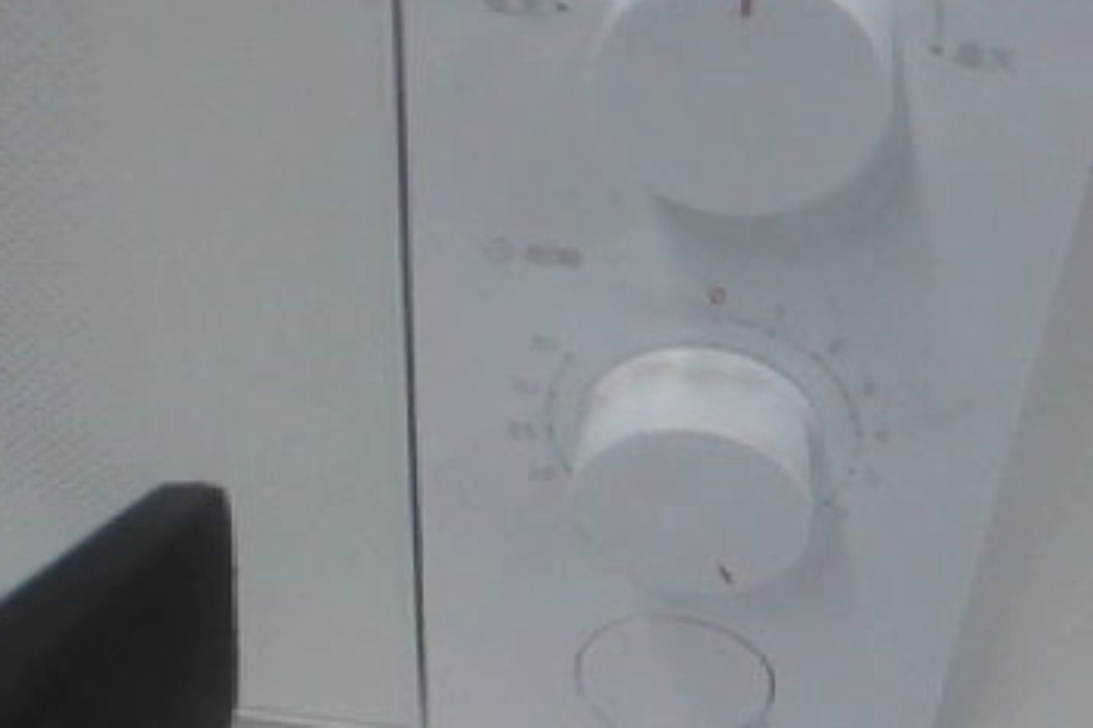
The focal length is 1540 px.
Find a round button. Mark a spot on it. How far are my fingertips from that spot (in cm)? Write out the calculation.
Where the fingertips would meet: at (704, 604), depth ≈ 12.0 cm
Round button: at (745, 41), depth ≈ 17.8 cm
Forward = object depth − fingertip depth = 17.8 − 12.0 = 5.8 cm
Right of the fingertips ≈ 0.5 cm
Down from the fingertips ≈ -5.0 cm
Total distance = √(forward² + right² + down²) = √(5.8² + 0.5² + (-5.0)²) = 7.7 cm
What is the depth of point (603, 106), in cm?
18.6
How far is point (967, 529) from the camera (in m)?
0.243
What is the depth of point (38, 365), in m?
0.244
